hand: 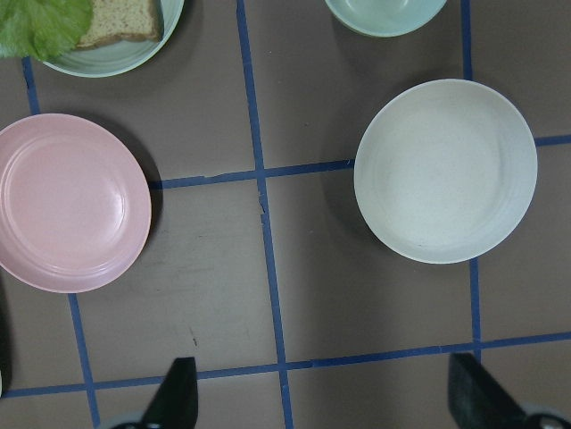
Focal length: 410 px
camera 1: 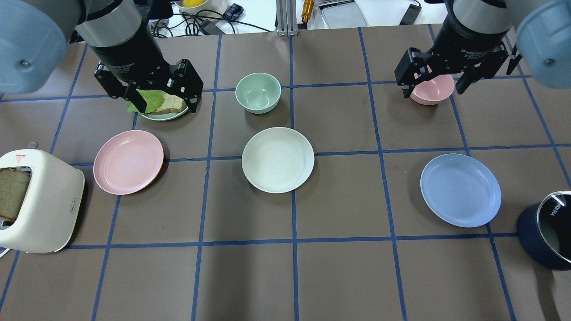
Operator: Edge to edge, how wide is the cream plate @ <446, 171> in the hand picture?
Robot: approx. 0.202 meters
